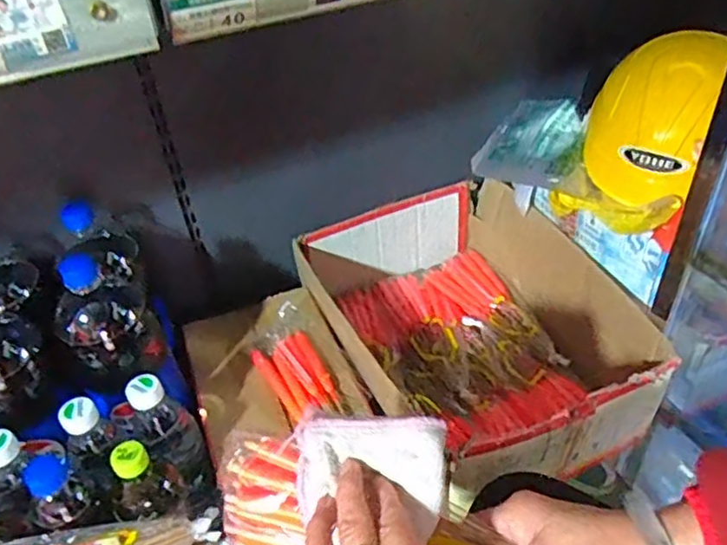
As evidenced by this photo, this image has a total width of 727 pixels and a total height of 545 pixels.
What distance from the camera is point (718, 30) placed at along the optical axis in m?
0.74

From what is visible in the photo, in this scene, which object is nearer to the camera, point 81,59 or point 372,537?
point 372,537

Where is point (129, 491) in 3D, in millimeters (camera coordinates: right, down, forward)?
(-218, 205, 596)

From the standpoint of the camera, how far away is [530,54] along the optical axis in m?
0.87

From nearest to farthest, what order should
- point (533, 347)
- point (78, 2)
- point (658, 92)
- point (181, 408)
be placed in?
point (78, 2), point (181, 408), point (658, 92), point (533, 347)

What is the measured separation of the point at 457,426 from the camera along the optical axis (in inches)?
30.80

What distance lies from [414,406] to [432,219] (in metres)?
0.30

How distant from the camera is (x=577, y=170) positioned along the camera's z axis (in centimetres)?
79.4

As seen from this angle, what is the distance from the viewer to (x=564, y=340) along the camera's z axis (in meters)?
0.86

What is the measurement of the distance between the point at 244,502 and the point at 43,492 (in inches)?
10.48

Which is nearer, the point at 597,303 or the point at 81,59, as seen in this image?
the point at 81,59

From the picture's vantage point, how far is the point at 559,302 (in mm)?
860

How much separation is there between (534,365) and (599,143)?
0.30 meters

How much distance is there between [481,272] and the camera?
978 mm

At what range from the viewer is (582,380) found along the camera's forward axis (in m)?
0.82

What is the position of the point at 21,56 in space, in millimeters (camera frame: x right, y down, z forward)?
(-195, -123, 368)

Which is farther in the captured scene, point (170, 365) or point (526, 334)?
point (526, 334)

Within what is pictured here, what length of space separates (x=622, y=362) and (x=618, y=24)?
0.43m

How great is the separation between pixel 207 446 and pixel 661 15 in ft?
2.34

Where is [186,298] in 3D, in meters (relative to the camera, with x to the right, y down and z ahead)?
(-0.242, 0.036, 0.879)

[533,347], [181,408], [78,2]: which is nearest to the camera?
[78,2]

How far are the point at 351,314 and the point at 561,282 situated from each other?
0.979 feet

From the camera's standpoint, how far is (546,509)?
0.36 m
